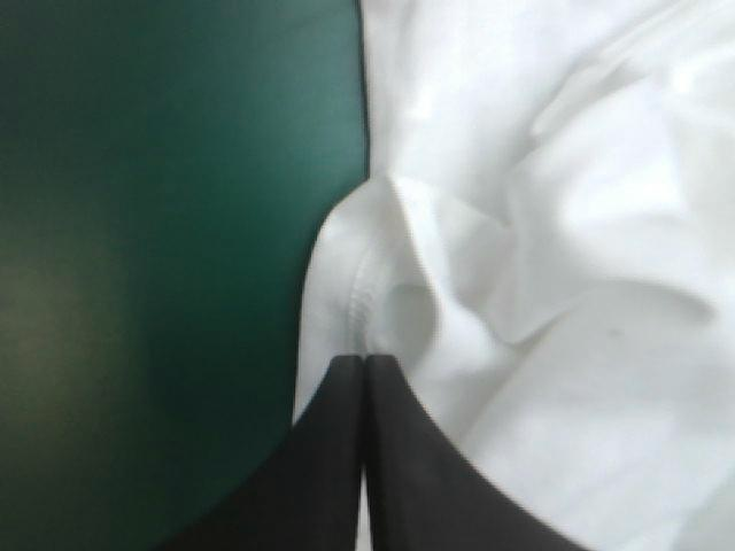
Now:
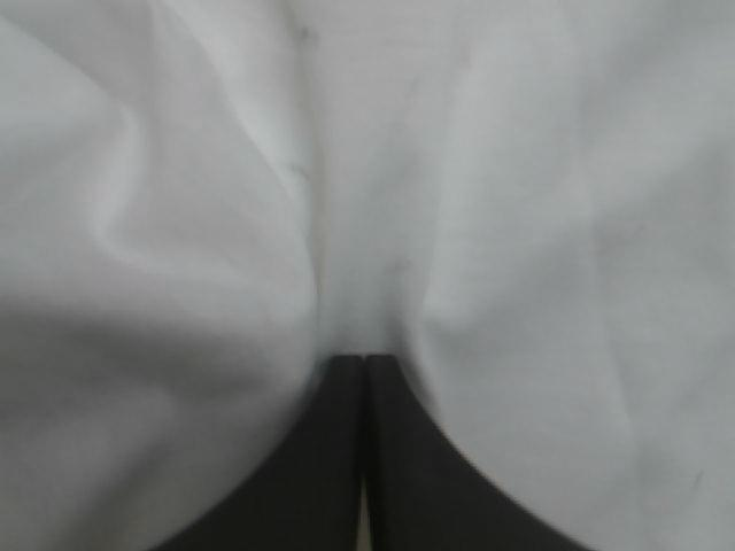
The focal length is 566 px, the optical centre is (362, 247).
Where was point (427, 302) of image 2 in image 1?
out of view
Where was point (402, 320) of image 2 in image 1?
out of view
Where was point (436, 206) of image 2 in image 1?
out of view
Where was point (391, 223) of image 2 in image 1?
out of view
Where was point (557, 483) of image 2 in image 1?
out of view
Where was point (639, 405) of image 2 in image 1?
out of view
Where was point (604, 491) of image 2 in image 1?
out of view
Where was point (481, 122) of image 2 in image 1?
out of view
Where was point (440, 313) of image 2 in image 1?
out of view
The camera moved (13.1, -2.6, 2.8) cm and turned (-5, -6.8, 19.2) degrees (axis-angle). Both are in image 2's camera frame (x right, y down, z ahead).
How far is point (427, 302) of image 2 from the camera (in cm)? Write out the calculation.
Same point in image 1: out of view, so can't triangulate
Depth ≈ 12.3 cm
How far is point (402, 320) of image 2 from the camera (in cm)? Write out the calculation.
Same point in image 1: out of view, so can't triangulate
Depth ≈ 12.3 cm
